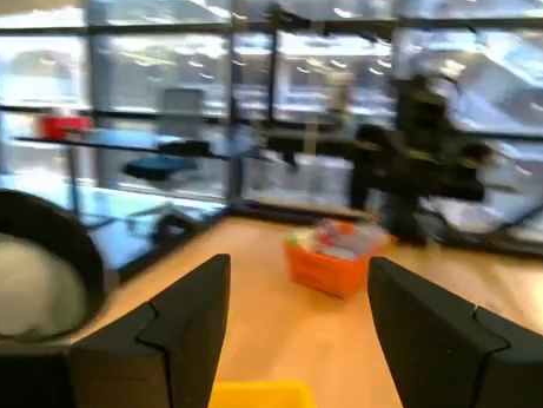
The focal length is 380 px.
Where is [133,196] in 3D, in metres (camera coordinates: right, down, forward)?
(-1.373, -0.076, 3.760)

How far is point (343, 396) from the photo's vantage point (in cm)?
34.4

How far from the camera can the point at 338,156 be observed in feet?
3.804

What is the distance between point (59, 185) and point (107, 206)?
702 millimetres

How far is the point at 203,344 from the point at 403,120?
0.557 m

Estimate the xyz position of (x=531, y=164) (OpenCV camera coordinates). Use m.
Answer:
(2.105, -0.319, 3.113)

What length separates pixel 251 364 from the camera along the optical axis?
37.8cm

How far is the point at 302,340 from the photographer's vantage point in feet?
1.384

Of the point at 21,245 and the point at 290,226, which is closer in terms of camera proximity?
the point at 21,245

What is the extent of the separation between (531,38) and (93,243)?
3.655 m

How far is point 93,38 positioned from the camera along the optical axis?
3.679 metres

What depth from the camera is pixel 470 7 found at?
301.4cm

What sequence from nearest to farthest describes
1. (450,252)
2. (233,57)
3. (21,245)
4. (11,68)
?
1. (21,245)
2. (450,252)
3. (233,57)
4. (11,68)

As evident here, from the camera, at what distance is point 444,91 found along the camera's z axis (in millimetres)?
573

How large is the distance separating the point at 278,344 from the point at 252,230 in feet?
1.186

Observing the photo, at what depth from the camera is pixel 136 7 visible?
11.728 ft

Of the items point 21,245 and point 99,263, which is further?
point 99,263

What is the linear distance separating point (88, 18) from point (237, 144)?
2436mm

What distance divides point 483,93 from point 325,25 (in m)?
2.354

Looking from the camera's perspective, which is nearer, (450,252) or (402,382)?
(402,382)

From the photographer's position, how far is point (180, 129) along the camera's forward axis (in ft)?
10.821

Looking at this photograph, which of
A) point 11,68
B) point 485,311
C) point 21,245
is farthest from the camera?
point 11,68

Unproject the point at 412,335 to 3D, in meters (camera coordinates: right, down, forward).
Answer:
(0.029, 0.027, 0.079)
